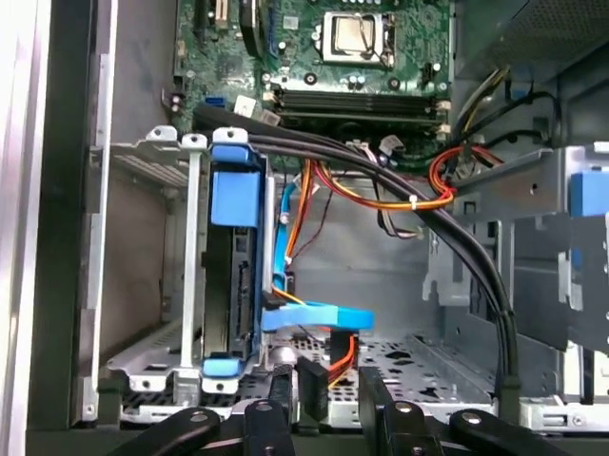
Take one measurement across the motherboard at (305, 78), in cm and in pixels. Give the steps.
Physical span ≈ 24.2 cm
Endpoints: (174, 78), (449, 78)
Apparent span = 449 - 174 = 275 px
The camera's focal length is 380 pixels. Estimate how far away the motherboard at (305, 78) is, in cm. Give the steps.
Distance from the camera = focal length * physical span / apparent span = 380 * 24.2 / 275 = 33.4 cm
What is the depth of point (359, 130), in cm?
30.7
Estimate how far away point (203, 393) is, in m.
0.183
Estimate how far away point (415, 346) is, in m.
0.311
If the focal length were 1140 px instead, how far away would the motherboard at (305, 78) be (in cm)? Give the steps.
Distance from the camera = focal length * physical span / apparent span = 1140 * 24.2 / 275 = 100.3 cm
